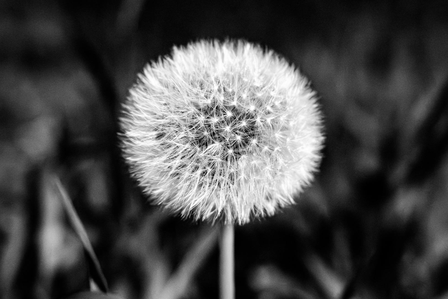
> Does the dandelion seed surpass 99 mm in width?
No
> The dandelion seed — depth?
The photo places the dandelion seed at a depth of 85 mm.
